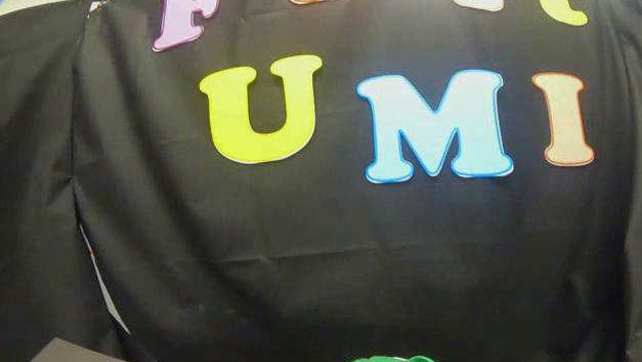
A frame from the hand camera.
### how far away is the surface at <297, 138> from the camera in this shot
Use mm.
I'd estimate 844 mm.

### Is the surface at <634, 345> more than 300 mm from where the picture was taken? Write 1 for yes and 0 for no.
1

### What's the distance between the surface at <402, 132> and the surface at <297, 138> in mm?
roughly 257 mm

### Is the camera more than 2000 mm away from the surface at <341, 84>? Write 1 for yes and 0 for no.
0

